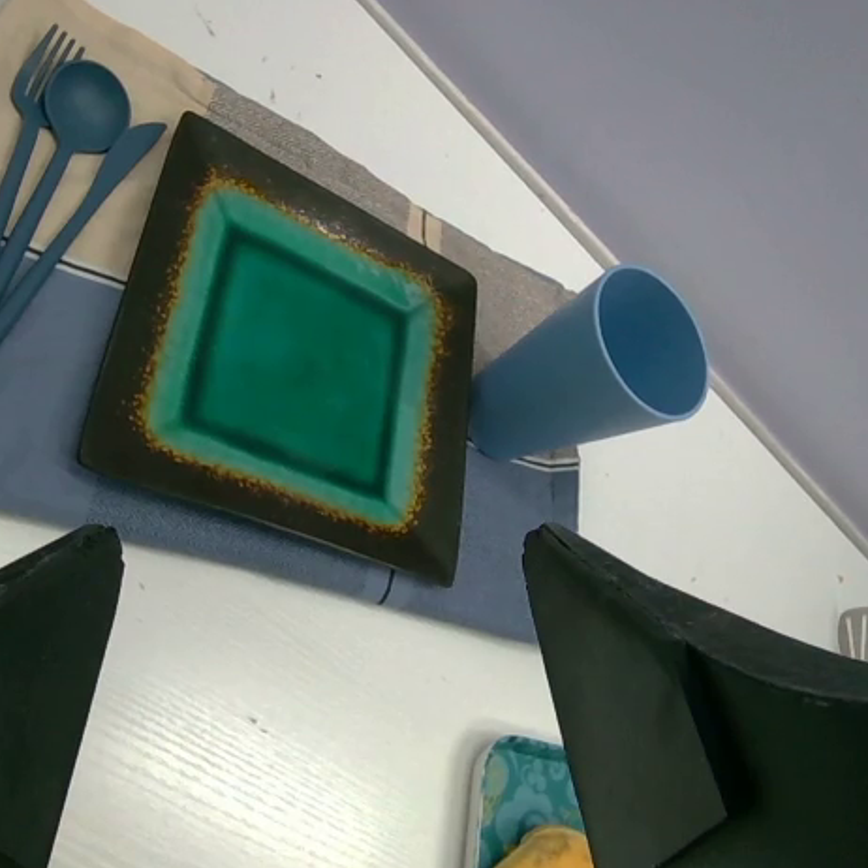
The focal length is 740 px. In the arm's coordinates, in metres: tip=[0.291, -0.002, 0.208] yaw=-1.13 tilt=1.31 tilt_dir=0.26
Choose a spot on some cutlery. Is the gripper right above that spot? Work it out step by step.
Cutlery: pixel (143, 138)
Going straight down, the gripper lands at: (72, 643)
Offset right in the image ≈ -0.003 m
Offset up in the image ≈ 0.247 m
Image right, in the arm's axes = (cos(yaw), sin(yaw)) = (cos(-1.13), sin(-1.13)) = (0.427, -0.904)
Image up, in the arm's axes = (-sin(yaw), cos(yaw)) = (0.904, 0.427)
Move = offset right × image right + offset up × image up = -0.003 × (0.427, -0.904) + 0.247 × (0.904, 0.427) = (0.222, 0.108) m
New position = tip + move = (0.291, -0.002) + (0.222, 0.108) = (0.513, 0.106) m
Length of the move = √(0.222² + 0.108²) = 0.247 m
Lined up (within 0.02 m)? 0.247 ≥ 0.02, so no
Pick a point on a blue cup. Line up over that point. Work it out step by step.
Blue cup: pixel (611, 372)
Going straight down, the gripper lands at: (72, 643)
Offset right in the image ≈ 0.206 m
Offset up in the image ≈ 0.127 m
Image right, in the arm's axes = (cos(yaw), sin(yaw)) = (cos(-1.13), sin(-1.13)) = (0.427, -0.904)
Image up, in the arm's axes = (-sin(yaw), cos(yaw)) = (0.904, 0.427)
Move = offset right × image right + offset up × image up = 0.206 × (0.427, -0.904) + 0.127 × (0.904, 0.427) = (0.203, -0.132) m
New position = tip + move = (0.291, -0.002) + (0.203, -0.132) = (0.494, -0.134) m
Length of the move = √(0.203² + (-0.132)²) = 0.242 m
Lined up before moving (within 0.02 m)? 0.242 ≥ 0.02, so no
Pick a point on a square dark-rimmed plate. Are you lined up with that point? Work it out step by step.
Square dark-rimmed plate: pixel (284, 384)
Going straight down, the gripper lands at: (72, 643)
Offset right in the image ≈ 0.086 m
Offset up in the image ≈ 0.135 m
Image right, in the arm's axes = (cos(yaw), sin(yaw)) = (cos(-1.13), sin(-1.13)) = (0.427, -0.904)
Image up, in the arm's axes = (-sin(yaw), cos(yaw)) = (0.904, 0.427)
Move = offset right × image right + offset up × image up = 0.086 × (0.427, -0.904) + 0.135 × (0.904, 0.427) = (0.159, -0.020) m
New position = tip + move = (0.291, -0.002) + (0.159, -0.020) = (0.450, -0.022) m
Length of the move = √(0.159² + (-0.020)²) = 0.160 m
Lined up (within 0.02 m)? 0.160 ≥ 0.02, so no
